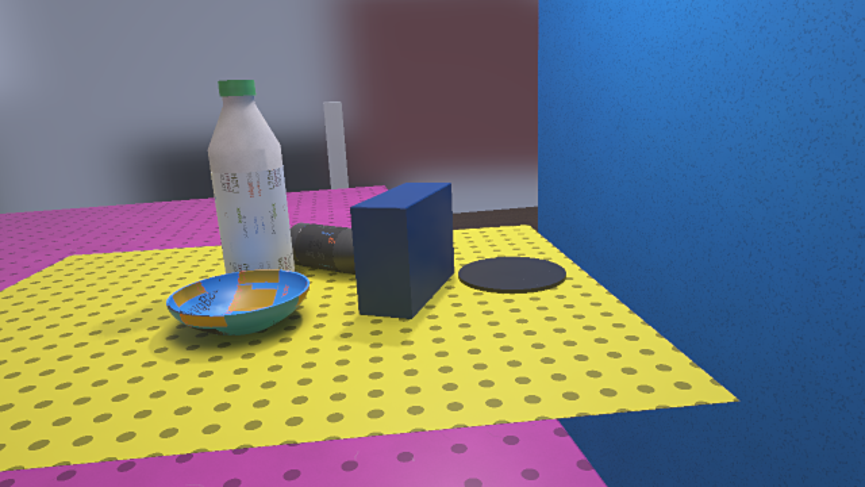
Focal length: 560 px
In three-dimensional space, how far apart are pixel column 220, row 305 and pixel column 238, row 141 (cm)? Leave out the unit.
13.7

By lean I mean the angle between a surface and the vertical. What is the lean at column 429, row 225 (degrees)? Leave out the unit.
0

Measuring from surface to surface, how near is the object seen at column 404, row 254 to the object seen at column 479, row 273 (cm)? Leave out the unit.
0.5

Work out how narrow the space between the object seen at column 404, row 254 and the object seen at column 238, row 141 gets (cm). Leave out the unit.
9.1

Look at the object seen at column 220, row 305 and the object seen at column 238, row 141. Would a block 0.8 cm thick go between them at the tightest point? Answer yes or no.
no

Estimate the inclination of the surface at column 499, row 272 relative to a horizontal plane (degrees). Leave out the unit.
0

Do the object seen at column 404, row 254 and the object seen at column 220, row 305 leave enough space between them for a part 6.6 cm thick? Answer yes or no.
no

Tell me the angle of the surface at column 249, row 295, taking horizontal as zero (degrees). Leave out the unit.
37

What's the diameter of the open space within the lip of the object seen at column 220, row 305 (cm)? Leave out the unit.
10.2

